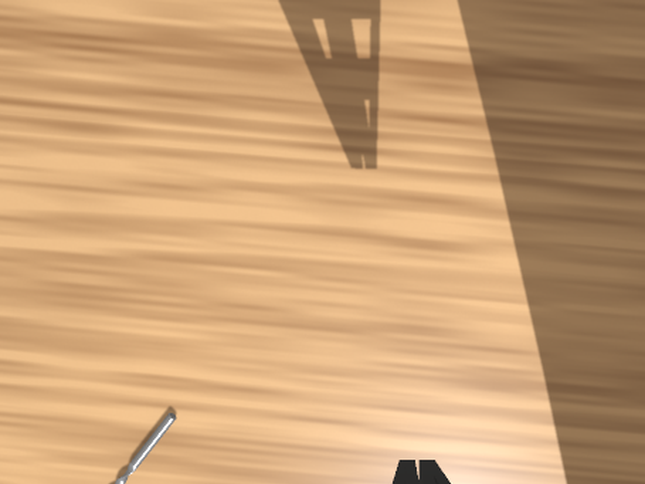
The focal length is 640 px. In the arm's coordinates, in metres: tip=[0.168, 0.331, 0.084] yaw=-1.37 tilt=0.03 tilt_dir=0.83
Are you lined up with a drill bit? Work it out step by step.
Drill bit: at (139, 459)
Spot straight below the gripper: (403, 360)
Offset right in the picture ≈ -0.091 m
Offset up in the picture ≈ -0.034 m
Picture right, in the arm's axes = (cos(yaw), sin(yaw)) = (cos(-1.37), sin(-1.37)) = (0.199, -0.980)
Picture up, in the arm's axes = (-sin(yaw), cos(yaw)) = (0.980, 0.199)
Move = offset right * picture right + offset up * picture up = -0.091 * (0.199, -0.980) + (-0.034) * (0.980, 0.199) = (-0.051, 0.082) m
New position = tip + move = (0.168, 0.331) + (-0.051, 0.082) = (0.117, 0.413) m
Distance to move = sqrt((-0.051)^2 + 0.082^2) = 0.097 m
Lined up (within 0.02 m)? 0.097 >= 0.02, so no
